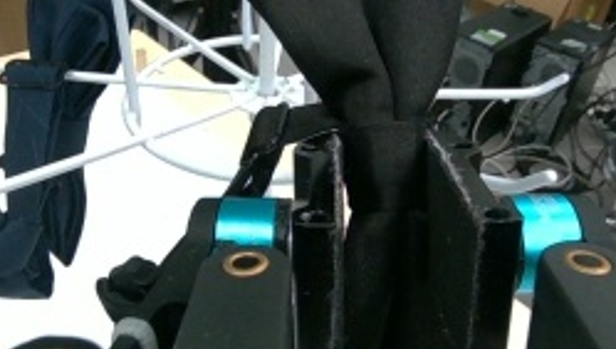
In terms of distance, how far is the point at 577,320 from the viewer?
6.0cm

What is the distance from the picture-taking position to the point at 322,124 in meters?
0.117

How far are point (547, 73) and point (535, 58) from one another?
57mm

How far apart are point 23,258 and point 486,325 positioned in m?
0.154

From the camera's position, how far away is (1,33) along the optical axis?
75.71 inches

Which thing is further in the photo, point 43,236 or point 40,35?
point 40,35

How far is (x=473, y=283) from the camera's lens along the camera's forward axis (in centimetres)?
8.1

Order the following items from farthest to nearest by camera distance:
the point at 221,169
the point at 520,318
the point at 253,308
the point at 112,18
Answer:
the point at 221,169 → the point at 520,318 → the point at 112,18 → the point at 253,308

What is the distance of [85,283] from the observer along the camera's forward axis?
0.379 m

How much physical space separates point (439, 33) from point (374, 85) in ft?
0.058

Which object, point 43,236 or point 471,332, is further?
point 43,236

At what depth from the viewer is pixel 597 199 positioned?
1.488m

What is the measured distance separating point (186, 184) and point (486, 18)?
1.407 m

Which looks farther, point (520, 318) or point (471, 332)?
point (520, 318)

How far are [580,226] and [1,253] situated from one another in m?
0.170

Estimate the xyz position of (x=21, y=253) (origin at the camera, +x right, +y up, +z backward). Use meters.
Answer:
(-0.094, -0.026, -0.178)

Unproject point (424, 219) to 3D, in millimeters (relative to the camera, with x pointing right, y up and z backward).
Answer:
(23, -9, -105)

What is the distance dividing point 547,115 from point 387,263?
68.77 inches

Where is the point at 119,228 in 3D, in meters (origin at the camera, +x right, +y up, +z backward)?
(-0.145, -0.042, -0.421)

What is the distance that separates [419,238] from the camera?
106 millimetres

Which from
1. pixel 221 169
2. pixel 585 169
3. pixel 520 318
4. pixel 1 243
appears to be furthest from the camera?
pixel 585 169

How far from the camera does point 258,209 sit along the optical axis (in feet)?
0.280

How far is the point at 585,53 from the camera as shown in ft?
4.978
